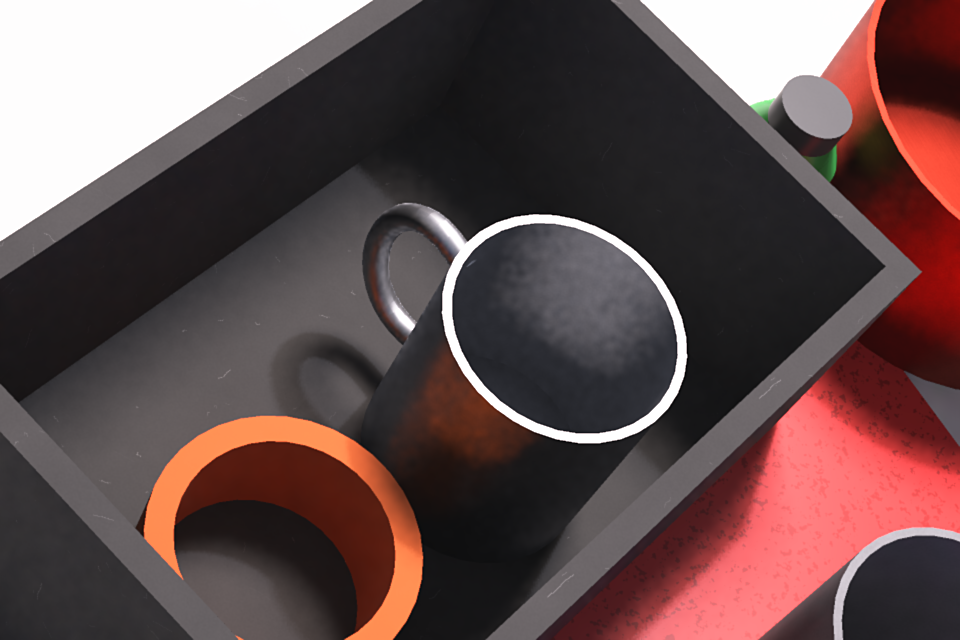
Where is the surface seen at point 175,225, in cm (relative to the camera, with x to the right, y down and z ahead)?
(-10.5, -3.3, 74.5)

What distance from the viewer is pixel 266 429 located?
0.736 metres

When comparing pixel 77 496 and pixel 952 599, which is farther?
pixel 952 599

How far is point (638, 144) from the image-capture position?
2.699ft

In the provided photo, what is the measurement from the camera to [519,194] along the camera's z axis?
88.2 cm

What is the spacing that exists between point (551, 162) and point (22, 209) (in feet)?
0.685

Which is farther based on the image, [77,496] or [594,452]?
[594,452]

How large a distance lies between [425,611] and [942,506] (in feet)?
0.764

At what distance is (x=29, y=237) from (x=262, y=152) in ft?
0.382

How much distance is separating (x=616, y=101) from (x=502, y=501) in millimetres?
167

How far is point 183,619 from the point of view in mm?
618

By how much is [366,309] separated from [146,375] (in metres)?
0.093

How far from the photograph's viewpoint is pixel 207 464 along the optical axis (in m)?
0.723

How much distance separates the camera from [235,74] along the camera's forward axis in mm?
871

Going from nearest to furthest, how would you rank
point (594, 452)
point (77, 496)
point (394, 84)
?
point (77, 496) < point (594, 452) < point (394, 84)

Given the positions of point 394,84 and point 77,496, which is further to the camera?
point 394,84

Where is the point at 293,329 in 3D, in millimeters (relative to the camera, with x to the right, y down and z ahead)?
(-71, 4, 816)

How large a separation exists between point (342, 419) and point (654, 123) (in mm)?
161

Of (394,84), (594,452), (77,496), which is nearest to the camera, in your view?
(77,496)

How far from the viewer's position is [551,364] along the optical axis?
0.821 meters

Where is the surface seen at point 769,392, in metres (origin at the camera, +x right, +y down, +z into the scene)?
(0.097, 0.024, 0.725)

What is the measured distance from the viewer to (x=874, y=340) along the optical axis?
2.949 feet

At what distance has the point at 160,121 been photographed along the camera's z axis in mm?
848
